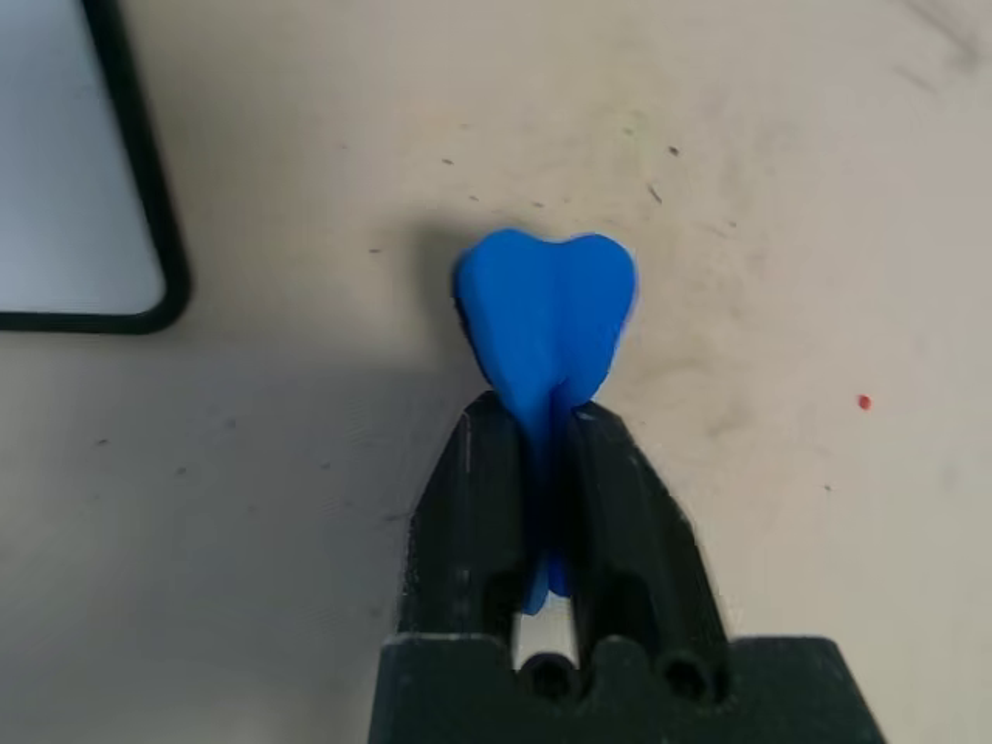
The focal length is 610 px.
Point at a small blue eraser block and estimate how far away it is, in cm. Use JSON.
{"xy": [546, 316], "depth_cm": 11.0}
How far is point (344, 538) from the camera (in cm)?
11.1
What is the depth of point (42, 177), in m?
0.108
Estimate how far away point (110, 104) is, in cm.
10.9
